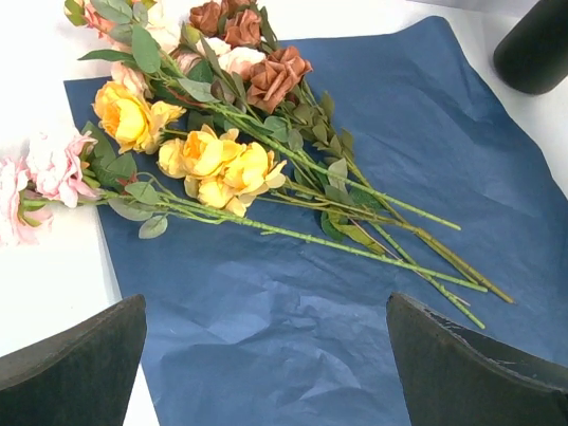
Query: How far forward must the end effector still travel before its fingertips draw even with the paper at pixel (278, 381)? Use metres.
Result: 0.066 meters.
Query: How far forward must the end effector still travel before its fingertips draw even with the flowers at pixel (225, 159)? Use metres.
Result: 0.218 meters.
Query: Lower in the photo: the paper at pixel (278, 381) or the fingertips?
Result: The paper at pixel (278, 381).
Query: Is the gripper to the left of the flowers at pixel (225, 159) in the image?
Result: No.
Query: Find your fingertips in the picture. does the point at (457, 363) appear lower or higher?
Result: Lower.
